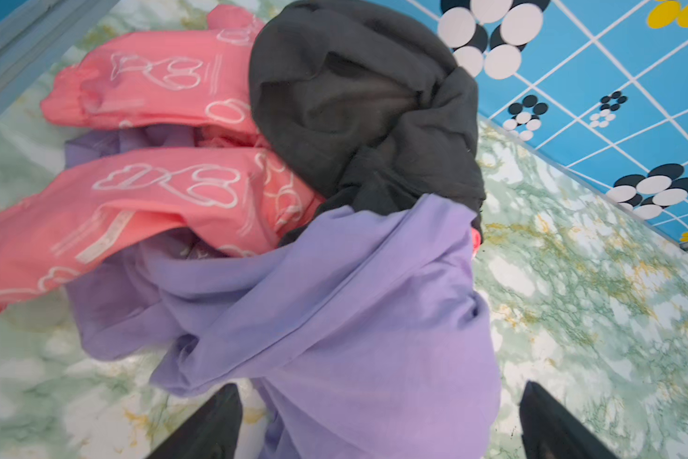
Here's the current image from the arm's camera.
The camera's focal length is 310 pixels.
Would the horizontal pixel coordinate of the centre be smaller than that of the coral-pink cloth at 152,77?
no
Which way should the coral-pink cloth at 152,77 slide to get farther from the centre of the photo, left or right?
left
